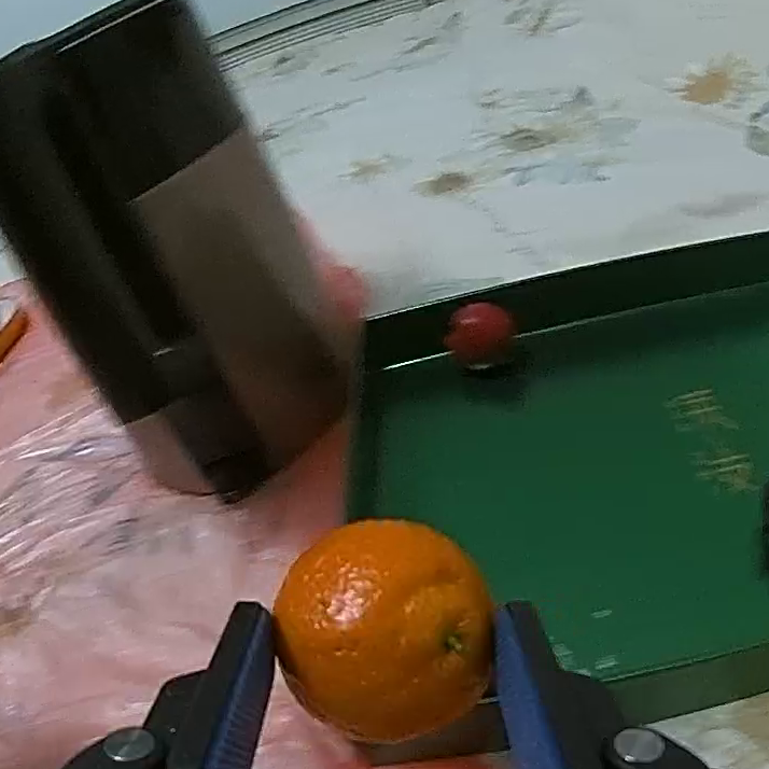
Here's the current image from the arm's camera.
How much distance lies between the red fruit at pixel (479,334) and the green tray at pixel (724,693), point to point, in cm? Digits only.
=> 19.7
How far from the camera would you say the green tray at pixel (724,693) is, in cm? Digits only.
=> 16.9
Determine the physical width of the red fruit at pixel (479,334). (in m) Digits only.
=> 0.033
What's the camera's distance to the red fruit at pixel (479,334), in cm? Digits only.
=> 31.0
